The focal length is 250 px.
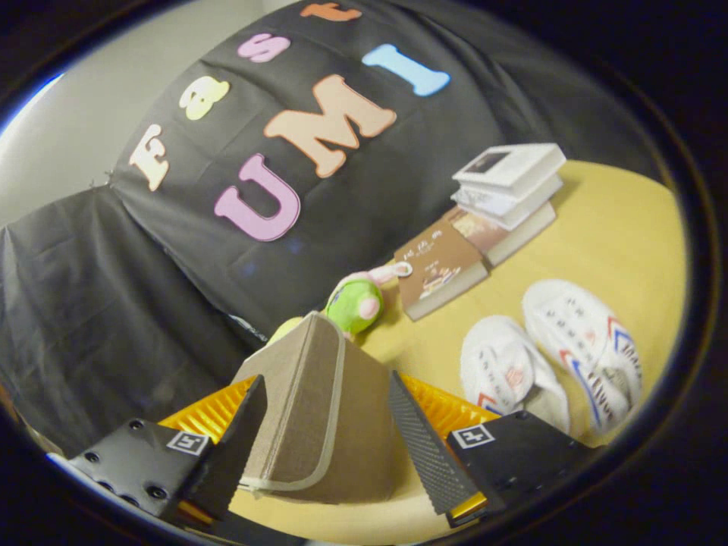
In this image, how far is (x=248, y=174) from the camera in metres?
0.777

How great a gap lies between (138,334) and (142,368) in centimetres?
15.7

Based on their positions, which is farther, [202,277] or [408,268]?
[202,277]

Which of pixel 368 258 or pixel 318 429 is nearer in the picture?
pixel 318 429

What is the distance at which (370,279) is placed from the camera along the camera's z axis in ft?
1.740

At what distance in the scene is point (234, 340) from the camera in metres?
0.936

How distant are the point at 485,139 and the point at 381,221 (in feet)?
1.637

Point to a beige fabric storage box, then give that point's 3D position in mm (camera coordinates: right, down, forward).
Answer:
(323, 394), at (-35, 134, 210)

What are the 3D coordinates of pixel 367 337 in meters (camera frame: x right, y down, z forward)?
(0.009, 0.152, 0.500)

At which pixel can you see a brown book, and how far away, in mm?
(440, 273), 441 mm

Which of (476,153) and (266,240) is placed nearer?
(476,153)

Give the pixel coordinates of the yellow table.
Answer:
(619, 243)

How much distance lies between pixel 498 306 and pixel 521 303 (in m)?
0.038

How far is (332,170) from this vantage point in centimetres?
75.3

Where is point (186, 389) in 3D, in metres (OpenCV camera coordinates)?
(-0.600, 0.468, 0.609)

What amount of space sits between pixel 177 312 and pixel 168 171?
0.741 metres

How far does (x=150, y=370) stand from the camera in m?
0.544

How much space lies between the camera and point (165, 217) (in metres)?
0.861

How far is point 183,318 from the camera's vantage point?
2.636ft

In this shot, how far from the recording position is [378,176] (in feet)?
2.454
